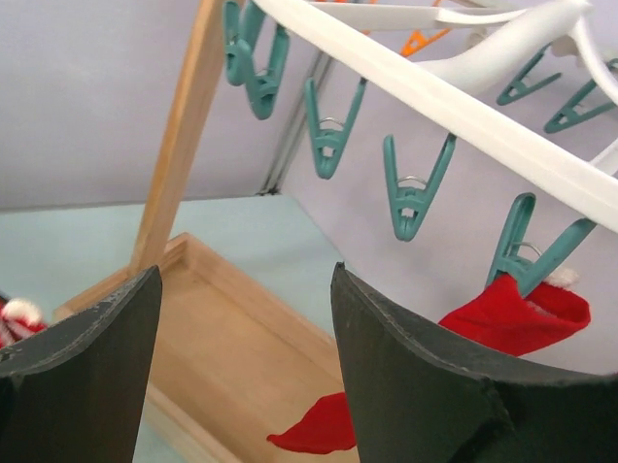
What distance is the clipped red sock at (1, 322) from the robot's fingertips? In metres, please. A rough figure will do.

0.10 meters away.

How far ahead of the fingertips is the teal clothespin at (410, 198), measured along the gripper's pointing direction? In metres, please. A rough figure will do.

0.07 meters more.

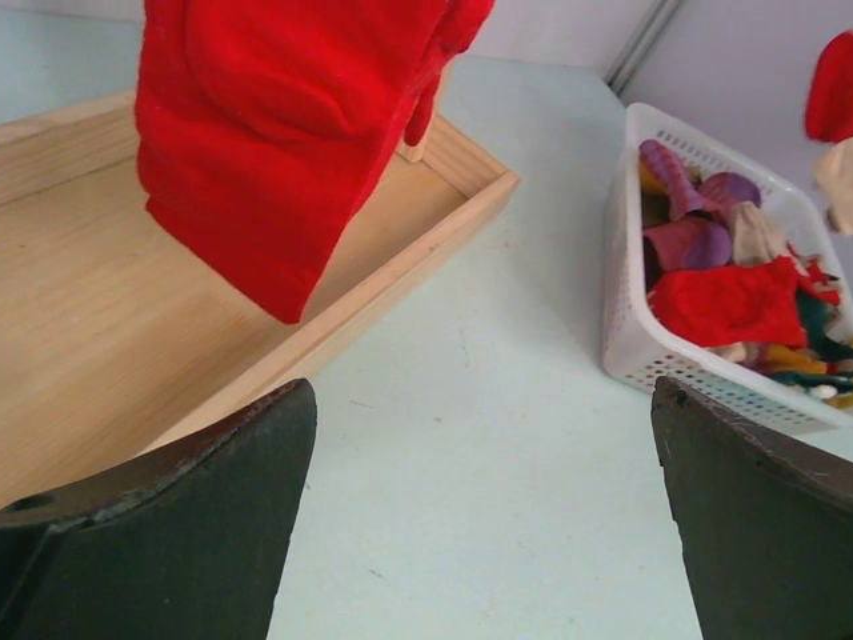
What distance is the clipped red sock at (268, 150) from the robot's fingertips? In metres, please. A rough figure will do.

0.11 meters away.

